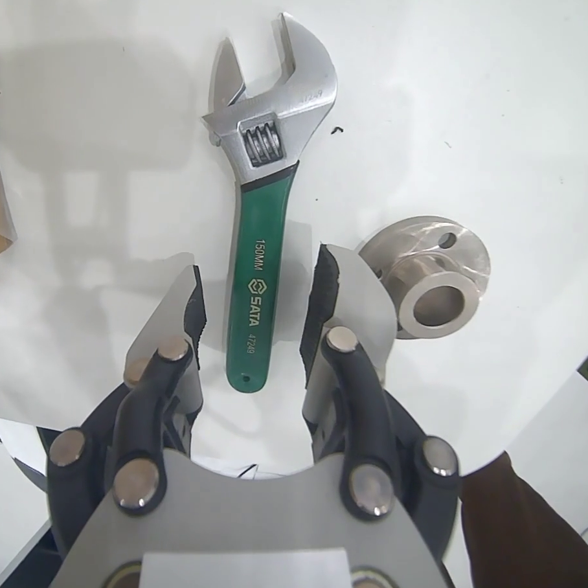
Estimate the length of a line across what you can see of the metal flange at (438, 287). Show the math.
Actual size ≈ 4.7 cm
Endpoints: (407, 219), (458, 329)
Size in pixels = √((458 - 407)² + (329 - 219)²) = 121 px
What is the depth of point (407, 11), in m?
0.090
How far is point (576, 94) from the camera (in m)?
0.096
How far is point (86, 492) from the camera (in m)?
0.061
